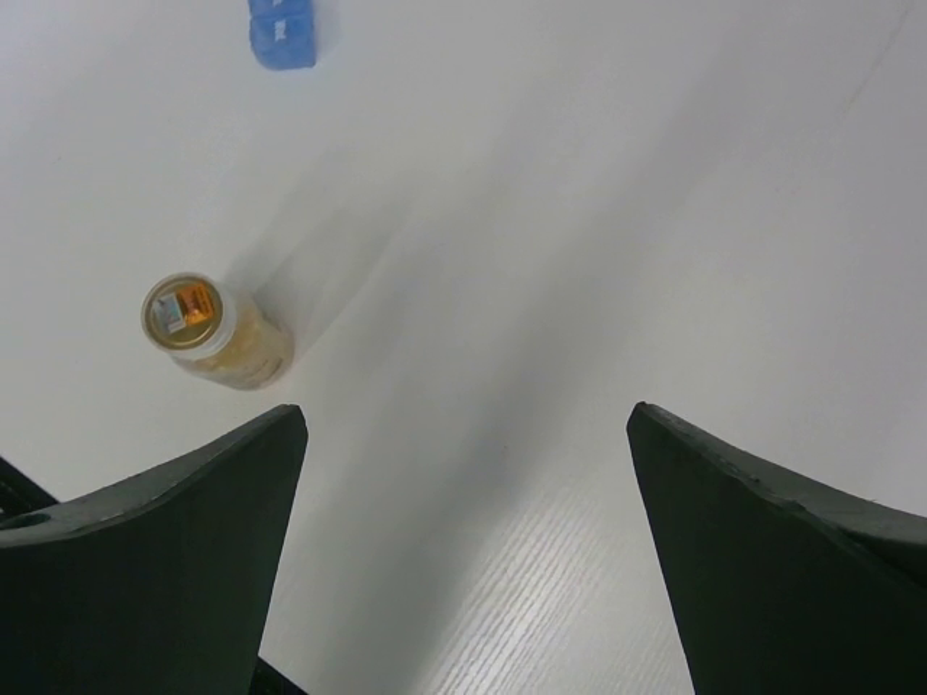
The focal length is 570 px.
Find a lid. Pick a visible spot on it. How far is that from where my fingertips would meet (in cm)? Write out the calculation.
Where the fingertips would meet: at (465, 415), depth ≈ 14.9 cm
Lid: at (181, 312), depth ≈ 26.0 cm
Forward = object depth - fingertip depth = 26.0 - 14.9 = 11.1 cm
Right of the fingertips ≈ -13.2 cm
Down from the fingertips ≈ -3.5 cm
Total distance = sqrt(forward^2 + right^2 + down^2) = sqrt(11.1^2 + (-13.2)^2 + (-3.5)^2) = 17.6 cm
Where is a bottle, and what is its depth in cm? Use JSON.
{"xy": [213, 332], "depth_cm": 26.0}
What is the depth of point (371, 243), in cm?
36.8
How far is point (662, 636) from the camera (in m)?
0.321
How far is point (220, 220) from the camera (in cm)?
37.1
